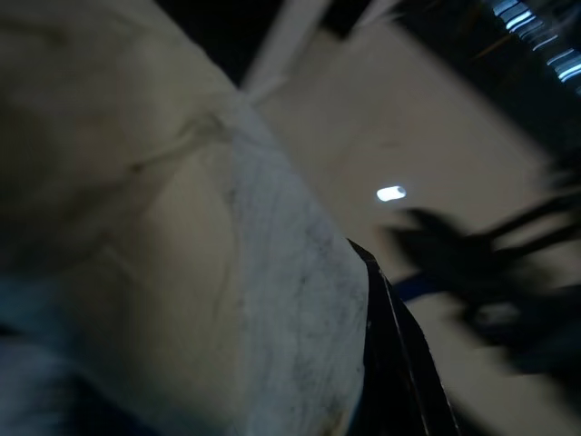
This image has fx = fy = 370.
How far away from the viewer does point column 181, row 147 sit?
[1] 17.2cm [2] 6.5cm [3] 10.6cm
2
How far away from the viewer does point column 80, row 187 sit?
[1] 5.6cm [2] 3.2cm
1
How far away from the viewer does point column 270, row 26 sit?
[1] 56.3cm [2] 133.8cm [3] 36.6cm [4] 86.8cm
4
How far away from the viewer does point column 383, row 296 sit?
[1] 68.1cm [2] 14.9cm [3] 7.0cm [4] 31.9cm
3
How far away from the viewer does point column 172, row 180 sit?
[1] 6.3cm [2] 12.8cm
1
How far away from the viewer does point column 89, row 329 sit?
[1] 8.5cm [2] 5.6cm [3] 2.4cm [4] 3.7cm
2
